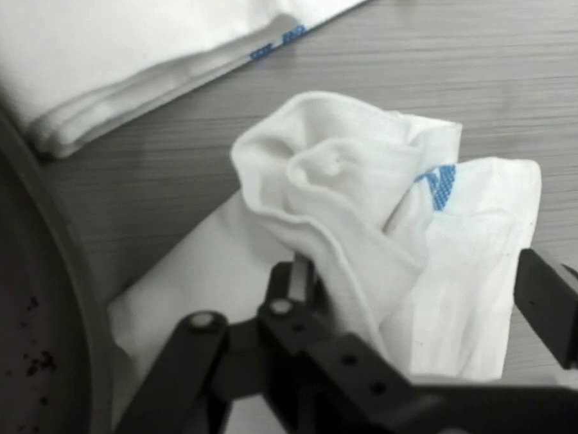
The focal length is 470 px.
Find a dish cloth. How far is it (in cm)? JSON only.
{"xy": [408, 222], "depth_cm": 16.1}
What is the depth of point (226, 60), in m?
0.178
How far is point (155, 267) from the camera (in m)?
0.200
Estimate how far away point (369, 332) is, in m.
0.150
